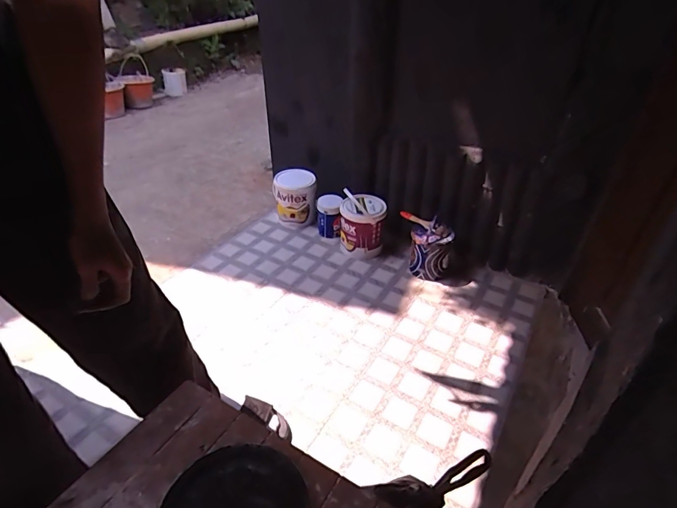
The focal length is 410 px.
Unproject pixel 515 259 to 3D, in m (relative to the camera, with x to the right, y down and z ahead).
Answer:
(0.676, 0.021, 1.582)

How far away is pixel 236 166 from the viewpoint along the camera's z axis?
2.46m

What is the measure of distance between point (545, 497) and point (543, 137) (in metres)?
1.12

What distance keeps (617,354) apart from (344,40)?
53.79 inches

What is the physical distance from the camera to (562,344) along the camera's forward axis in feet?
4.64

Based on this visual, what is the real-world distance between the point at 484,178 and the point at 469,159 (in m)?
0.09

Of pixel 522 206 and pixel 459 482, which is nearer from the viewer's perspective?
pixel 459 482

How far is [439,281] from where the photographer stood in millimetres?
1566

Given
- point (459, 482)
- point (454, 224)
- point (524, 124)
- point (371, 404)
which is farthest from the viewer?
point (454, 224)

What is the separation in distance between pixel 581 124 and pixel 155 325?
122.6cm

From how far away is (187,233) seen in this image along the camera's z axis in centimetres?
185.8

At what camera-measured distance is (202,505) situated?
502 millimetres

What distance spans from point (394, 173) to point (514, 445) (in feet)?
3.40

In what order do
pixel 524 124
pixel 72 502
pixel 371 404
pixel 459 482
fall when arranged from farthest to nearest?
pixel 524 124
pixel 371 404
pixel 459 482
pixel 72 502

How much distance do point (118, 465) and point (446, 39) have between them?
5.112 ft

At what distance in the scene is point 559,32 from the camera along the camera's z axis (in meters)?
1.19

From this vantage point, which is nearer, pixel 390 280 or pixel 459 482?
pixel 459 482

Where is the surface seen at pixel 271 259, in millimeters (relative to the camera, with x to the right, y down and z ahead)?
(-271, 20, 1672)

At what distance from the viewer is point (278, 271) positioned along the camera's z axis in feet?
5.28

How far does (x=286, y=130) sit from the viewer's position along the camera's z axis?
1907 mm

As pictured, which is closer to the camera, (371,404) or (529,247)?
(371,404)

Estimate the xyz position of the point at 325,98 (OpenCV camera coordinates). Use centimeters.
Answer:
(-5.4, -63.4, 168.7)

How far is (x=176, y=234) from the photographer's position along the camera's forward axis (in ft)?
6.08
